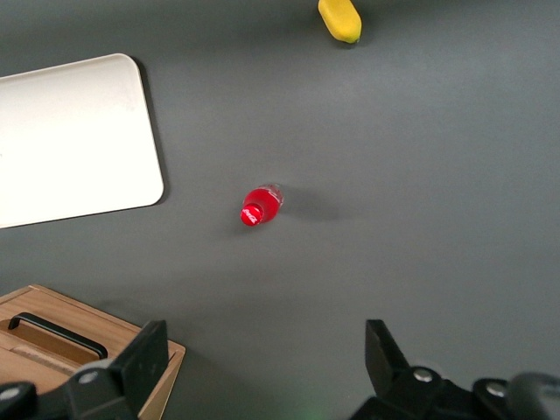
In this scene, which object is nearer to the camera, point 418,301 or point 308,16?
point 308,16

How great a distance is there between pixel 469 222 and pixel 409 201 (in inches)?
4.41

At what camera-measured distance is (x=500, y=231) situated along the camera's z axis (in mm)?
591

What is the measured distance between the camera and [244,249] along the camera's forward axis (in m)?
0.631

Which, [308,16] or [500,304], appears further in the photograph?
[500,304]

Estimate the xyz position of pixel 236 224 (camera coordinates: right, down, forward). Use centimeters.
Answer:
(-8.8, 2.6, 62.4)

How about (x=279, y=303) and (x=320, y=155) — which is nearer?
(x=320, y=155)

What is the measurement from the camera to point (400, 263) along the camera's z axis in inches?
24.20

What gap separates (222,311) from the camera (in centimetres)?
65.7

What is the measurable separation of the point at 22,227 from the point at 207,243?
37.3cm

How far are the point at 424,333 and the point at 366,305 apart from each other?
0.124 m

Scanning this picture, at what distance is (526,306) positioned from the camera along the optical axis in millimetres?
611

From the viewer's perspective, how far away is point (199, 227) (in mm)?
630

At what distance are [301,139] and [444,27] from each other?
29.2 centimetres

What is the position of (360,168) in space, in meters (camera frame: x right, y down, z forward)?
(0.133, -0.073, 0.591)

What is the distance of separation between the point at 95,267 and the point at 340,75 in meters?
0.585

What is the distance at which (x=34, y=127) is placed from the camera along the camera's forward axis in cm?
61.8

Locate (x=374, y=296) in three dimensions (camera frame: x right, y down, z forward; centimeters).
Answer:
(16.9, 16.1, 62.9)

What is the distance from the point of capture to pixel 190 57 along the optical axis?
579 millimetres

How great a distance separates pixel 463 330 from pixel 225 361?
46.4cm

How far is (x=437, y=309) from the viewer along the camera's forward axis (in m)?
0.624
